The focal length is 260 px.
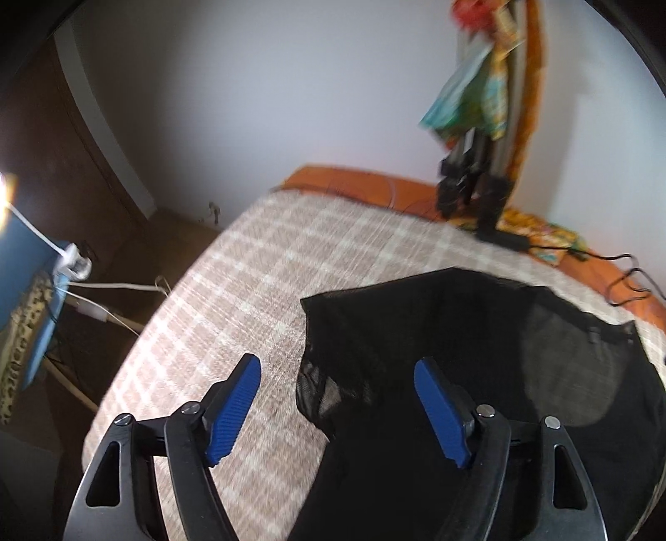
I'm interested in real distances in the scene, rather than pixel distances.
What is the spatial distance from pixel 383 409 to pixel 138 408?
0.26 metres

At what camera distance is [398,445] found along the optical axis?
0.493 ft

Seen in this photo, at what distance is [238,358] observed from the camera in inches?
8.62

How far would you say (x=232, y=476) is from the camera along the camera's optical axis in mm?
156

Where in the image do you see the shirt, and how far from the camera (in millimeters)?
(478, 374), 166 millimeters

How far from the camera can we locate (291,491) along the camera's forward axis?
0.15 m

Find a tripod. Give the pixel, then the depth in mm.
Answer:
(475,183), 228 mm

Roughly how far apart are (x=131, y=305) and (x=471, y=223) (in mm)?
1108

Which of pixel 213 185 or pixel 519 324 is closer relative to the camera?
pixel 519 324

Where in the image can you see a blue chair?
(15, 267)

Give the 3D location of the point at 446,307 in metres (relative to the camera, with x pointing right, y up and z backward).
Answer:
(0.094, -0.017, -0.203)

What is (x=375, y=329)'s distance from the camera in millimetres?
205

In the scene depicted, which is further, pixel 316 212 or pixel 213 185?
pixel 213 185

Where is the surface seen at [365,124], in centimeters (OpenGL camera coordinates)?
(4.0, 22.0, -29.4)

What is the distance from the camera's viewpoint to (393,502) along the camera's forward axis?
126 millimetres

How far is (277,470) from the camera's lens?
157 mm

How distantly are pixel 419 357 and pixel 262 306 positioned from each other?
0.15 metres

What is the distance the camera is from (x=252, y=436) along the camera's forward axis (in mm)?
176

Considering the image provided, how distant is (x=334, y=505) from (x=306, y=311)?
0.543 ft

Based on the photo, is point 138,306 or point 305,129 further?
point 138,306
